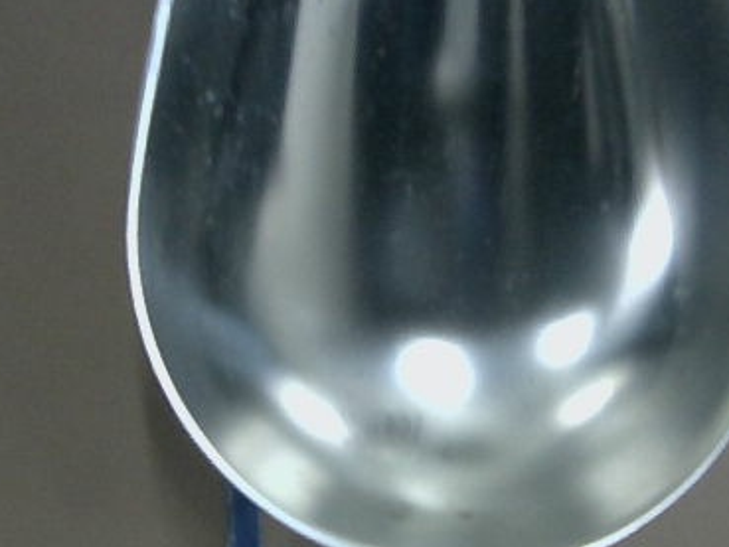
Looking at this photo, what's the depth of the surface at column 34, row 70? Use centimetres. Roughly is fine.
16 cm.
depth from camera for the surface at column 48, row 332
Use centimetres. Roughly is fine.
17 cm.
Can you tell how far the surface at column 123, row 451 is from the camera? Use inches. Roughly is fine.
7 in.
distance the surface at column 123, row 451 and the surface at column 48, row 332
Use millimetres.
27 mm.
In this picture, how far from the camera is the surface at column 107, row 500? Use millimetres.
177 mm.
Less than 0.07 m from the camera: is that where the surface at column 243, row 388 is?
No.
